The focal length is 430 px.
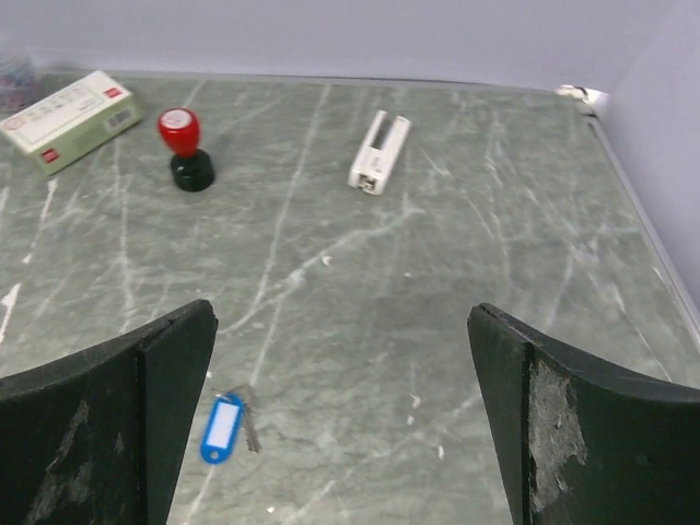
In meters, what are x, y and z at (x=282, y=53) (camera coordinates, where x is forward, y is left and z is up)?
(0.521, 0.092, 0.251)

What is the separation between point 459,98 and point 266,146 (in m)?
0.253

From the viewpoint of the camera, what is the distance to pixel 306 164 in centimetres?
45.7

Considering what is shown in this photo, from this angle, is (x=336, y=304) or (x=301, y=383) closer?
(x=301, y=383)

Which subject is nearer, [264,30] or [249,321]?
[249,321]

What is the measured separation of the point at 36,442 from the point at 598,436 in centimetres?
9.2

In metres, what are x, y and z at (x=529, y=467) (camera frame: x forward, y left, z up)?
(0.103, -0.041, -0.050)

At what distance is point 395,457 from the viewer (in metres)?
0.317

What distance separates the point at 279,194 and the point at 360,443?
0.246 m

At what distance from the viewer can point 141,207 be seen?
1.336 ft

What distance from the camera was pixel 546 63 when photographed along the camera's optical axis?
0.552m

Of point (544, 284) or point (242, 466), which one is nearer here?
point (242, 466)

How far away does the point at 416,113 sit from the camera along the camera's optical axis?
0.518m

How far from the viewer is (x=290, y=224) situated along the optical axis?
0.415 m

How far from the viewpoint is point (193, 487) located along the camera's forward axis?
294 mm

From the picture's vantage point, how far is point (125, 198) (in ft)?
1.347

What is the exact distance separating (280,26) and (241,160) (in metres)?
0.172

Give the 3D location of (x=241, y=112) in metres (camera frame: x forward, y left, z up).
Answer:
(0.488, 0.133, 0.168)

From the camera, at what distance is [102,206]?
0.403 metres

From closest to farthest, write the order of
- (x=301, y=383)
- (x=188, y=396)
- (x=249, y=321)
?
(x=188, y=396) < (x=301, y=383) < (x=249, y=321)

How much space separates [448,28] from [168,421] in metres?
0.527

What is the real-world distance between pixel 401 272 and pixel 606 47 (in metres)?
0.411

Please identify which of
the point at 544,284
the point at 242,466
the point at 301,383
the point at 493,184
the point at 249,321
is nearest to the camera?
the point at 242,466
